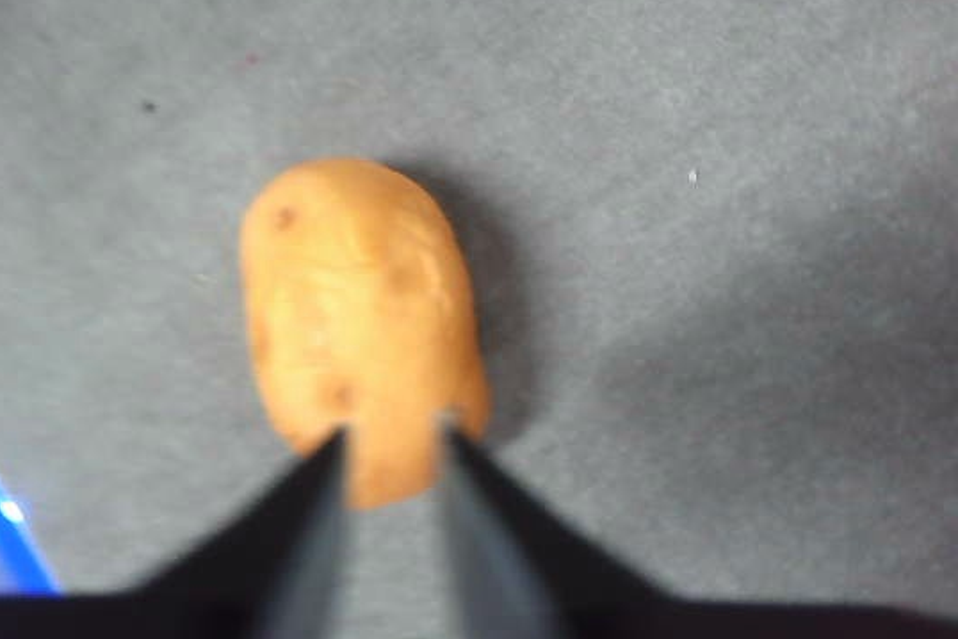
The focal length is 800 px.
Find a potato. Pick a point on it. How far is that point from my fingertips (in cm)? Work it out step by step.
Where the fingertips would meet: at (401, 440), depth ≈ 13.4 cm
Potato: at (355, 271), depth ≈ 18.6 cm
Ahead = object depth - fingertip depth = 18.6 - 13.4 = 5.2 cm
Right of the fingertips ≈ -1.1 cm
Down from the fingertips ≈ -2.9 cm
Distance = √(ahead² + right² + down²) = √(5.2² + (-1.1)² + (-2.9)²) = 6.1 cm
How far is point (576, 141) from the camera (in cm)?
23.2
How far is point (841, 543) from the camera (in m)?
0.219
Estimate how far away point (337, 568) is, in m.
0.112
